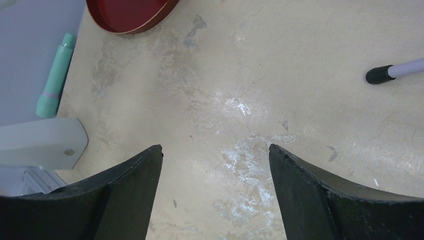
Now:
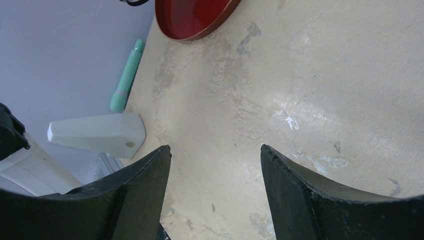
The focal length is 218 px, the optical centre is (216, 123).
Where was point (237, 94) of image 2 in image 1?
[189, 86]
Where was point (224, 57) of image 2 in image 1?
[171, 50]
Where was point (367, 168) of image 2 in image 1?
[310, 140]
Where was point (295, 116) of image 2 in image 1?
[246, 102]
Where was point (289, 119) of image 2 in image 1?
[241, 106]
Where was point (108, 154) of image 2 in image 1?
[40, 167]
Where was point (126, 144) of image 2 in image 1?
[65, 152]
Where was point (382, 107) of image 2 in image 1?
[317, 87]
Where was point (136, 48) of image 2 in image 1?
[66, 44]
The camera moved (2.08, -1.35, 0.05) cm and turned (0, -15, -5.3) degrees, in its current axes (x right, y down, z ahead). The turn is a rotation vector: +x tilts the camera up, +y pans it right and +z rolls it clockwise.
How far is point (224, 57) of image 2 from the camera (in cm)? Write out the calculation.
Same point in image 1: (171, 50)
Lens distortion: small
Corrected for the turn = (171, 50) rotated by (0, 15, 5.3) degrees = (235, 50)
Shift in x = 235 - 224 = 11 px
Pixels from centre = 235 - 216 = 19 px
Depth = (focal length × move right - pixels from centre × move ahead) / shift = (218 × 2.08 - 19 × 0.05) / 11 = (453.44 - 0.95) / 11 = 452.49 / 11 = 41.1 cm
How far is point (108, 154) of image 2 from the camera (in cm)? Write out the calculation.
Same point in image 1: (40, 167)
Lens distortion: small
Corrected for the turn = (40, 167) rotated by (0, 15, 5.3) degrees = (117, 149)
Shift in x = 117 - 108 = 9 px, too small to triangulate
Depth by eye ≈ 55.5 cm
